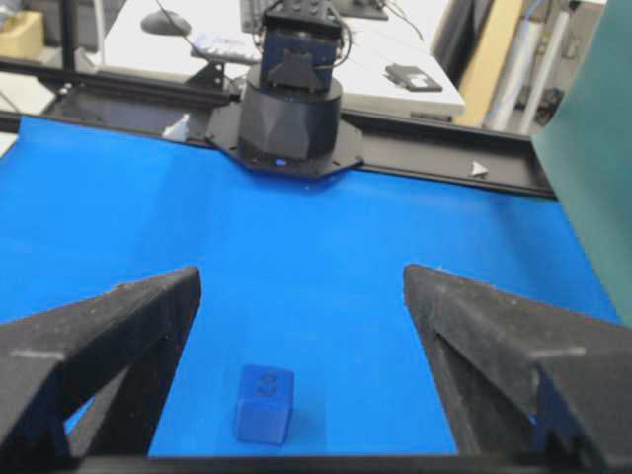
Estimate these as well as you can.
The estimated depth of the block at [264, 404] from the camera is 17.3 in.
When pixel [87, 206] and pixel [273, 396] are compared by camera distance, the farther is pixel [87, 206].
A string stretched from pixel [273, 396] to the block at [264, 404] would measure 0.4 in.
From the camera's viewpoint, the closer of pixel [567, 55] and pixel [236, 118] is pixel [236, 118].
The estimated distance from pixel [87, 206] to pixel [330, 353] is 11.6 in.
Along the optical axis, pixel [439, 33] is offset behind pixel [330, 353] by 66.8 in.
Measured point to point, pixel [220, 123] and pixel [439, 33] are 64.9 in apart.
